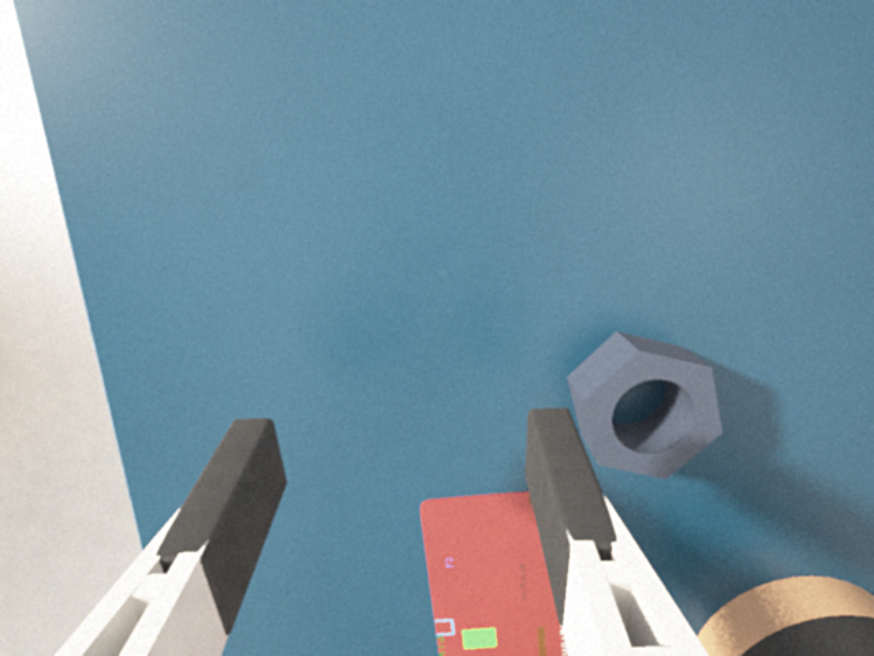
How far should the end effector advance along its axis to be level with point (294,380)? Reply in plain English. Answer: 3.9 cm or so.
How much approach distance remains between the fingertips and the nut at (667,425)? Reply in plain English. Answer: Roughly 2.8 cm ahead of the tips.
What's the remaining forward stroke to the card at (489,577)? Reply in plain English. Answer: That'd be 2.7 cm.
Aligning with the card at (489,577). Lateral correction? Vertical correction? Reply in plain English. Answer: Move 2.4 cm to the right and 7.3 cm down.
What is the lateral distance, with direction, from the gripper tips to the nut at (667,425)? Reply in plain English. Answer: My estimate is 6.9 cm to the right.
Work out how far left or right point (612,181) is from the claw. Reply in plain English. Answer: I'd say 5.1 cm to the right.
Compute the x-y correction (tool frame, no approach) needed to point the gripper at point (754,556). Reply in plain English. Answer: Shift 10.7 cm to the right and 6.6 cm down.
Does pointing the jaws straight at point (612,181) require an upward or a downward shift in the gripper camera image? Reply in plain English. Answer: Up in the wrist-cam view.
